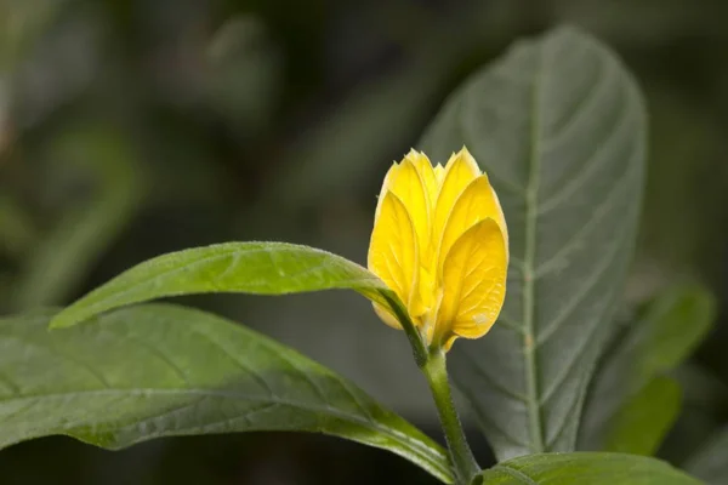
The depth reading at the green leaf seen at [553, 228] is 13.9 inches.
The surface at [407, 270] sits 10.6 inches from the camera.
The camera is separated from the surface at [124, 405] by 11.7 inches.
